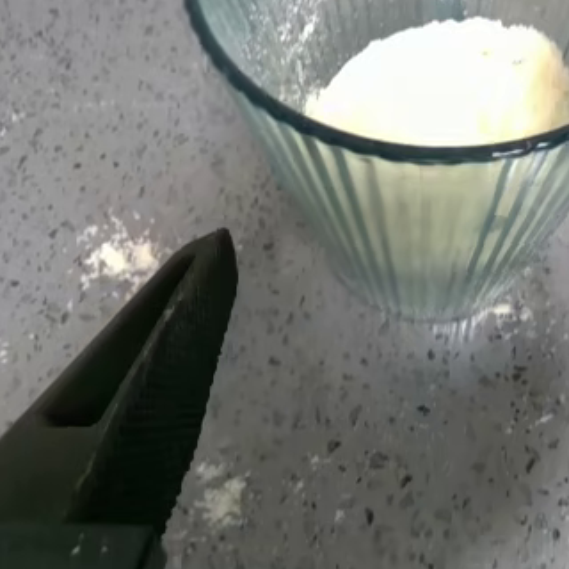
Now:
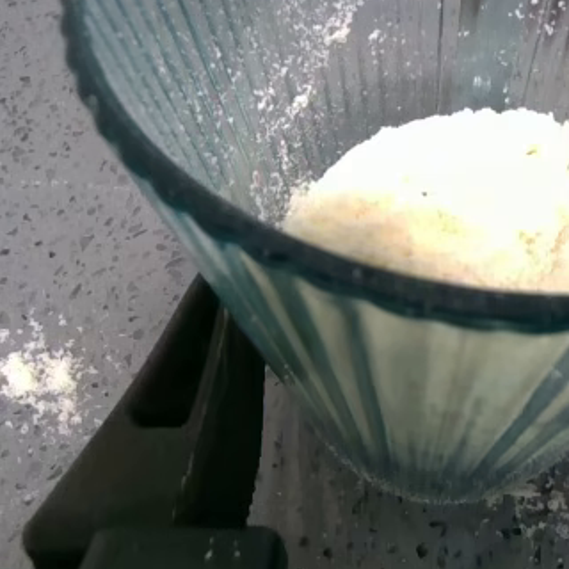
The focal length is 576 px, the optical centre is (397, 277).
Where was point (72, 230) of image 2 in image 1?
[127, 143]
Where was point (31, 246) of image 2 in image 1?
[97, 159]
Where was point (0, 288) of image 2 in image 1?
[82, 195]
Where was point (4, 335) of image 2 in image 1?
[94, 230]
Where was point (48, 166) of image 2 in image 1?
[94, 90]
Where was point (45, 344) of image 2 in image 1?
[127, 234]
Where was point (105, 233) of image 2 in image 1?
[155, 143]
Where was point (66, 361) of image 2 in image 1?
[147, 246]
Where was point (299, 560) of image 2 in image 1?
[344, 367]
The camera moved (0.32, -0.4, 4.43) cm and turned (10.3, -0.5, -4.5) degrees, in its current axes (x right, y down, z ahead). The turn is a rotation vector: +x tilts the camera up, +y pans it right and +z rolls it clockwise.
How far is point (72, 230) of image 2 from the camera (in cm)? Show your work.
In image 1: (127, 143)
Lens distortion: small
Corrected for the turn = (127, 143) rotated by (-10.3, 0.5, 4.5) degrees = (147, 229)
Disparity in x = 147 - 72 = 75 px
Pixels from centre = 147 - 397 = -250 px
Depth = (focal length * move right - pixels from centre * move ahead) / disparity = (576 * 0.32 - (-250) * 4.43) / 75 = (184.32 - (-1107.5)) / 75 = 1291.82 / 75 = 17.2 cm
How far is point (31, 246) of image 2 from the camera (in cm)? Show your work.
In image 1: (97, 159)
Lens distortion: small
Corrected for the turn = (97, 159) rotated by (-10.3, 0.5, 4.5) degrees = (116, 242)
Disparity in x = 116 - 31 = 85 px
Pixels from centre = 116 - 397 = -281 px
Depth = (focal length * move right - pixels from centre * move ahead) / disparity = (576 * 0.32 - (-281) * 4.43) / 85 = (184.32 - (-1244.83)) / 85 = 1429.15 / 85 = 16.8 cm
